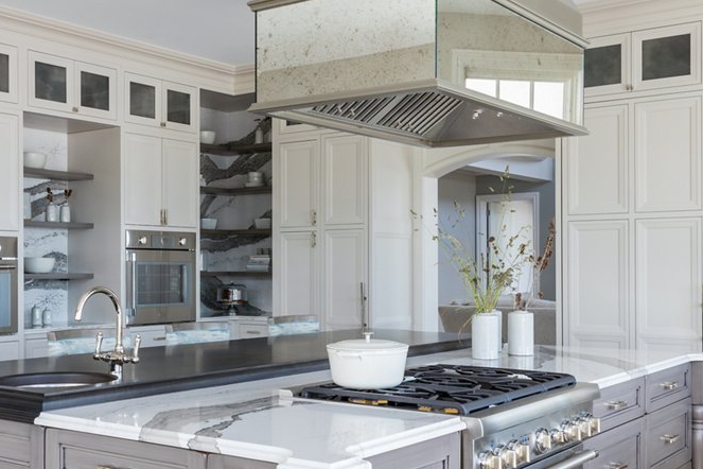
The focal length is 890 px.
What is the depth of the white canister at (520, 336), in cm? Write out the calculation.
Edges: (520, 309), (520, 357)
True size ≈ 19.5 cm
Size in the image = 357 − 309 = 48 px
Depth = focal length × true size ÷ size in the image = 890 × 19.5 ÷ 48 = 361.6 cm
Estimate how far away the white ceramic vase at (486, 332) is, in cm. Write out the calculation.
Edges: (486, 311), (486, 360)
True size ≈ 19.3 cm
Size in the image = 360 − 311 = 49 px
Depth = focal length × true size ÷ size in the image = 890 × 19.3 ÷ 49 = 350.6 cm
